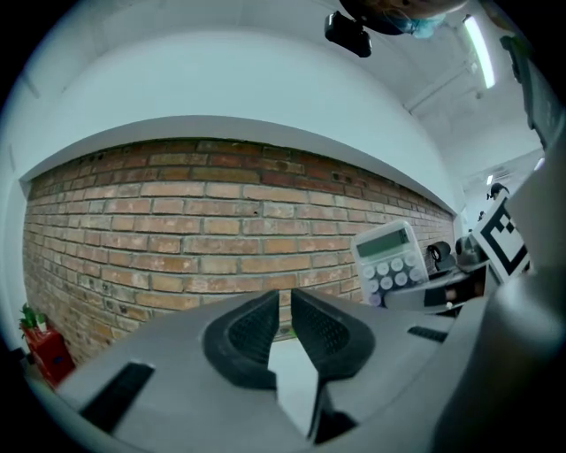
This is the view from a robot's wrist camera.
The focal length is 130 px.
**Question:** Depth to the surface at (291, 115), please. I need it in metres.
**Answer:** The camera is 0.343 metres from the surface at (291, 115).

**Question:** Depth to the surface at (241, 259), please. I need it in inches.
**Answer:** The surface at (241, 259) sits about 14.9 inches away.

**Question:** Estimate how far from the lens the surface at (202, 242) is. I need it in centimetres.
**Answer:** I'd say 35.2 centimetres.

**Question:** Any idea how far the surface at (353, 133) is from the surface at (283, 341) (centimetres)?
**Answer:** 80.0 centimetres or so.

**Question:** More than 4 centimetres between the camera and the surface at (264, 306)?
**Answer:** yes

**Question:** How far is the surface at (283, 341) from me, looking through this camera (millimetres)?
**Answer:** Looks like 359 millimetres.

